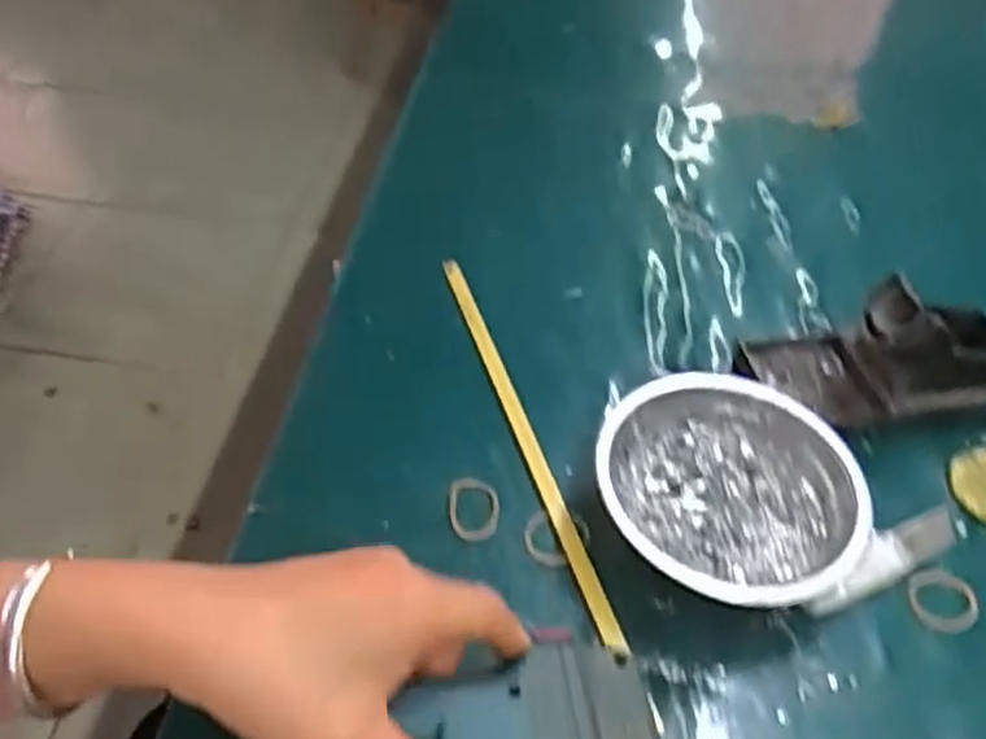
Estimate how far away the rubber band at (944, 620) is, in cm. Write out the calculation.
Edge pixels: (907, 600), (978, 600)
Physical size ~ 3.3 cm
Size in pixels = 978 - 907 = 71 px
Focal length ~ 900 px
Distance = focal length * physical size / size in pixels = 900 * 3.3 / 71 = 41.8 cm
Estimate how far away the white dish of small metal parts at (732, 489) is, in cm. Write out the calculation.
Edge pixels: (599, 489), (869, 489)
Physical size ~ 13.1 cm
Size in pixels = 869 - 599 = 270 px
Distance = focal length * physical size / size in pixels = 900 * 13.1 / 270 = 43.7 cm
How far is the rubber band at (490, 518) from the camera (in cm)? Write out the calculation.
Edge pixels: (471, 477), (471, 543)
Physical size ~ 3.3 cm
Size in pixels = 543 - 477 = 66 px
Distance = focal length * physical size / size in pixels = 900 * 3.3 / 66 = 45.0 cm
